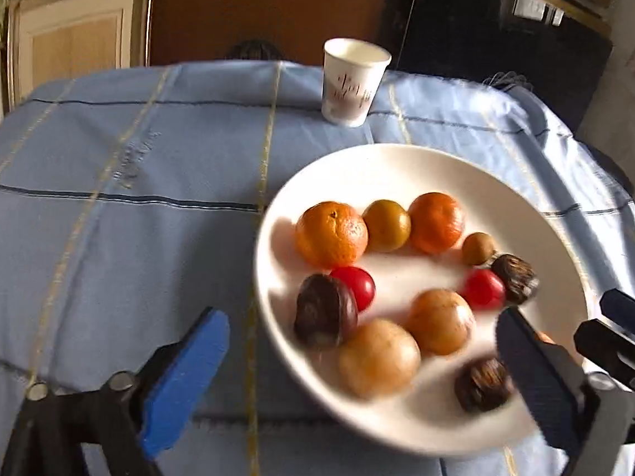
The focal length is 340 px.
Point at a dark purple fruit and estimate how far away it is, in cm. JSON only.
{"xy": [323, 309], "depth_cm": 17.6}
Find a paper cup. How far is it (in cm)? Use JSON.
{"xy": [355, 82], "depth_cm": 33.7}
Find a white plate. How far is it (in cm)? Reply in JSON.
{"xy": [421, 162], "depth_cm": 31.3}
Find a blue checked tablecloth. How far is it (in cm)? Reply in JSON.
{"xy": [116, 184], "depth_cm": 24.8}
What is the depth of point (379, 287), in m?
0.236
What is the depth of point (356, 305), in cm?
18.3
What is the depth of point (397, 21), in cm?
105.8
